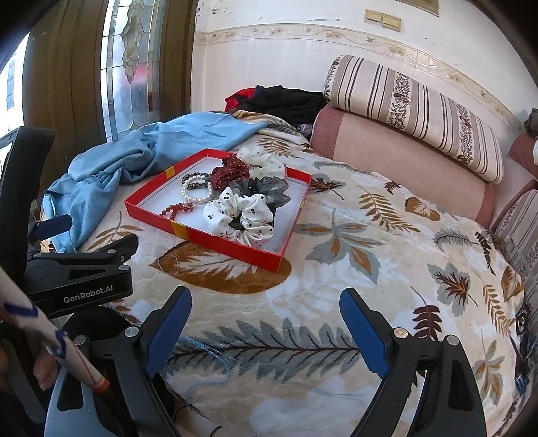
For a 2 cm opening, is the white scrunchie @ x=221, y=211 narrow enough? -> Nope
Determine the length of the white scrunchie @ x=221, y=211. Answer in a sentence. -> Physically, the white scrunchie @ x=221, y=211 is about 8.1 cm in length.
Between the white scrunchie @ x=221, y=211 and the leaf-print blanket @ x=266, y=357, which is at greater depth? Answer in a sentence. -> Between the white scrunchie @ x=221, y=211 and the leaf-print blanket @ x=266, y=357, the object deeper in the scene is the white scrunchie.
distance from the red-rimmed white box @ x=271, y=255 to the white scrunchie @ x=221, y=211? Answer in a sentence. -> The estimated distance from the white scrunchie @ x=221, y=211 to the red-rimmed white box @ x=271, y=255 is 8.1 cm.
